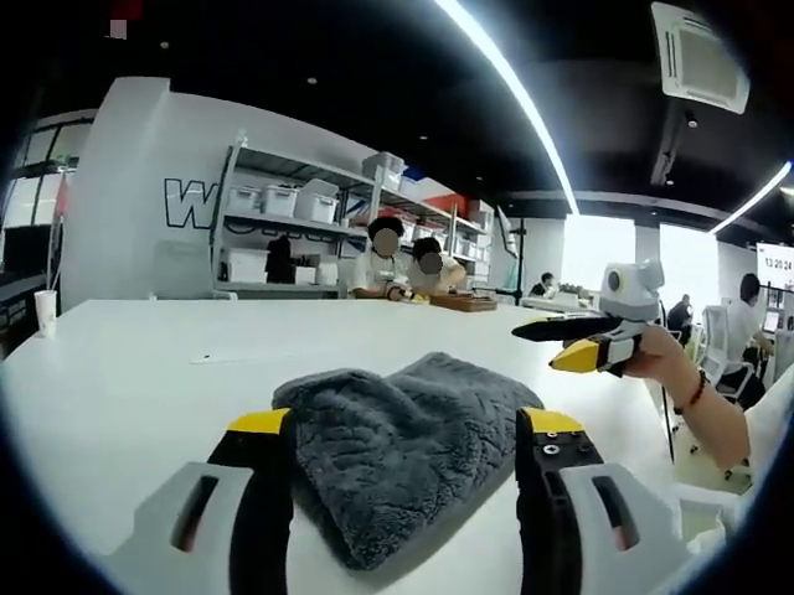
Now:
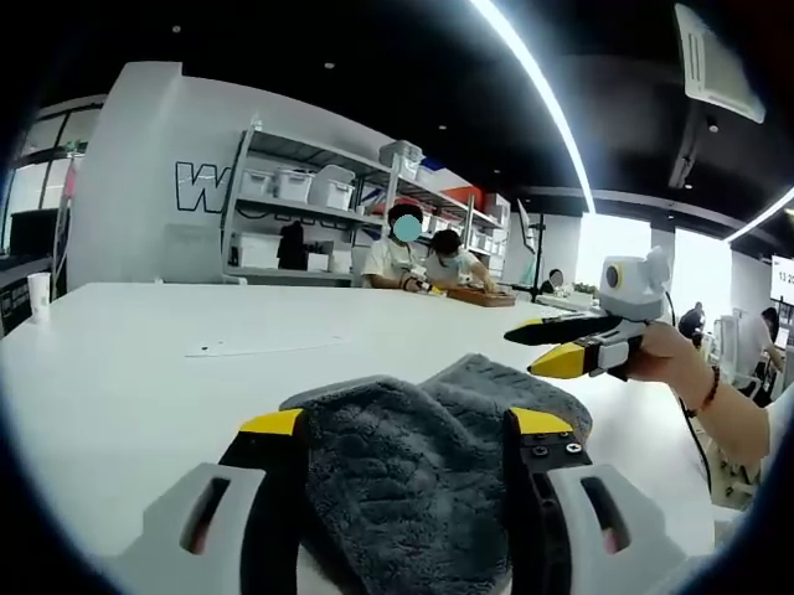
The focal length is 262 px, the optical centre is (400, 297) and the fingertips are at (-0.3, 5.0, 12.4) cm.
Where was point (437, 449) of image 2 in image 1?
[394, 422]
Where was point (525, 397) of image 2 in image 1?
[474, 385]
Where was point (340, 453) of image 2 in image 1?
[320, 424]
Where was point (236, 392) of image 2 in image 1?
[233, 391]
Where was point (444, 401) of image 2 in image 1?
[405, 388]
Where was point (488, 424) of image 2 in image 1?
[437, 404]
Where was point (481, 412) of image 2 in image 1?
[433, 395]
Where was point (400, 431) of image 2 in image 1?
[365, 408]
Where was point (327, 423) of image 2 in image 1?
[309, 402]
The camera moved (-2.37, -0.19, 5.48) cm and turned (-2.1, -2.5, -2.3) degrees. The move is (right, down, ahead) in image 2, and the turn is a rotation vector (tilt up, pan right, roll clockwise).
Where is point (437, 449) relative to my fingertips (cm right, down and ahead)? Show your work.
In image 1: (394, 422)
Lens distortion: too large to triangulate
Estimated depth ≈ 14.5 cm
Right of the camera ≈ 2.3 cm
Down from the camera ≈ 9.6 cm
From the fingertips = (right, down, depth) - fingertips = (2.3, 9.6, 14.5) - (-0.3, 5.0, 12.4) = (2.6, 4.6, 2.1) cm
Between the fingers? no
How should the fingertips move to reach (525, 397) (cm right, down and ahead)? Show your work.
In image 1: (474, 385)
Lens distortion: too large to triangulate
Estimated depth ≈ 20.0 cm
Right of the camera ≈ 11.0 cm
Down from the camera ≈ 8.8 cm
From the fingertips = (right, down, depth) - fingertips = (11.0, 8.8, 20.0) - (-0.3, 5.0, 12.4) = (11.3, 3.8, 7.6) cm
Between the fingers? no
